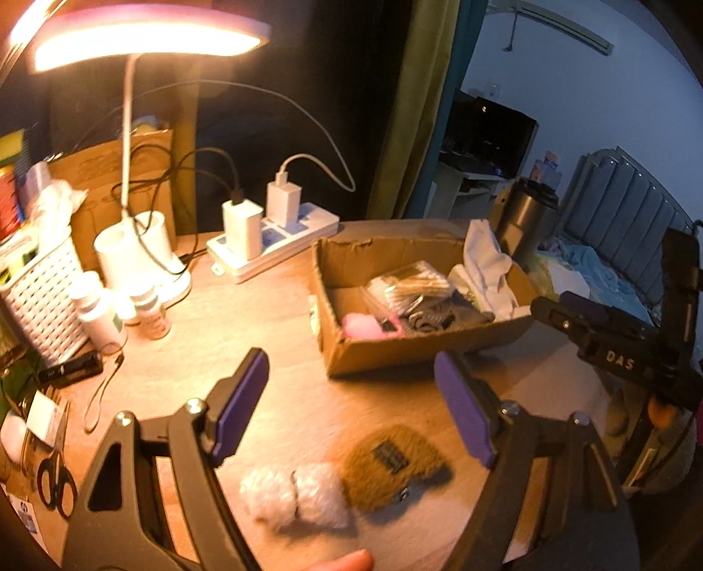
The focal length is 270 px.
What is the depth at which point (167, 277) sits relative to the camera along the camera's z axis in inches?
10.01

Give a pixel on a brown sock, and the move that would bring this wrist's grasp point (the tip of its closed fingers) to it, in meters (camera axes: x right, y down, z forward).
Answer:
(395, 465), offset (0.032, 0.090, 0.022)

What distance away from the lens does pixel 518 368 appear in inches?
10.62

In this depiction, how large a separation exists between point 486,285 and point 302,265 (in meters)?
0.25

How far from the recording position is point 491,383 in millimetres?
249

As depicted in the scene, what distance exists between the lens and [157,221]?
0.790 feet

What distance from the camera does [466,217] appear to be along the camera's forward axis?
1406mm

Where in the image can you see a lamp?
(145, 39)

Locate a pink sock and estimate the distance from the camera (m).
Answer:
[364,327], 0.232 m

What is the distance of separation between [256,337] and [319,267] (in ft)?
0.32

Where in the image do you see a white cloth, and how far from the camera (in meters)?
(483, 268), 0.332 meters

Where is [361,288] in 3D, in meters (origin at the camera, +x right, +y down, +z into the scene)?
(0.015, 0.005, 0.318)

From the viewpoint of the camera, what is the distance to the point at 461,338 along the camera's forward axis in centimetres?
22.6

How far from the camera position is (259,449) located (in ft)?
0.55

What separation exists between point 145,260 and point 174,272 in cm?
3.7

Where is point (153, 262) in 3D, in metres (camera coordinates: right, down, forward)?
(-0.208, -0.023, 0.232)

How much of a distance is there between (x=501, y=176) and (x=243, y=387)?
1.67 metres

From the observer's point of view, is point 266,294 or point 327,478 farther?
point 266,294

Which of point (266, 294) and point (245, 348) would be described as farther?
point (266, 294)

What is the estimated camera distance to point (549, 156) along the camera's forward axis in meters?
0.36

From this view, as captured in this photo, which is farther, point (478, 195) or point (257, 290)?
point (478, 195)
